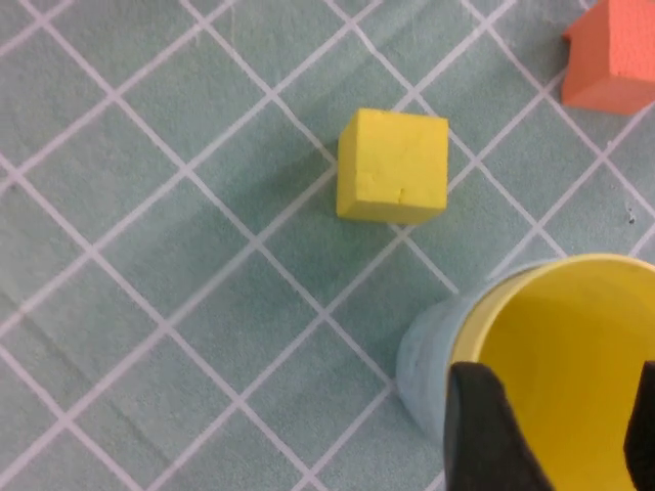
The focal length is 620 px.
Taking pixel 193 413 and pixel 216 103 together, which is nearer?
pixel 193 413

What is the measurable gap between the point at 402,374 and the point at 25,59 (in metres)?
0.202

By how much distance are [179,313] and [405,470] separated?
11.4 centimetres

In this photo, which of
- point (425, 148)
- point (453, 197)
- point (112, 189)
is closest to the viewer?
point (425, 148)

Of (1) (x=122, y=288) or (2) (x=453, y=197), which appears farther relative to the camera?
(2) (x=453, y=197)

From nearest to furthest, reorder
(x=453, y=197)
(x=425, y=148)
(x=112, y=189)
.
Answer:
(x=425, y=148)
(x=112, y=189)
(x=453, y=197)

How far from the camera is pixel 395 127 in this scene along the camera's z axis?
237 millimetres

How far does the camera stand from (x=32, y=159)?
255mm

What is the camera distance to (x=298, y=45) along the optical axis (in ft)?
0.923

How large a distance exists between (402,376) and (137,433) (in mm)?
106

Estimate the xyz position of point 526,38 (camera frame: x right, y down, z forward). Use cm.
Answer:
(9.4, -10.2, 29.9)

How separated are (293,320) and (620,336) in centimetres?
12.5

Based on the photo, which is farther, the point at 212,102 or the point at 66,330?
the point at 212,102

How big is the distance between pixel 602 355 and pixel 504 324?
4.6 centimetres

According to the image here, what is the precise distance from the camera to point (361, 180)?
23.3 cm

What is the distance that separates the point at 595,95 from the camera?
0.281 metres

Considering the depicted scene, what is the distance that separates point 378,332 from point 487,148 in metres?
0.100

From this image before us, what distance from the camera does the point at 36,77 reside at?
0.260 meters

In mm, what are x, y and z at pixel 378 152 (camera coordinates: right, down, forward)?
(18, -37, 235)

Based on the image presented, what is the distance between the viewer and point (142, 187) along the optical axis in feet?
0.855

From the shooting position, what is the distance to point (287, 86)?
0.278m

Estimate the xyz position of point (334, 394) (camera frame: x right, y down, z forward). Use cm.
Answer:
(0.2, 6.0, 25.9)

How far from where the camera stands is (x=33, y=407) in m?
0.240
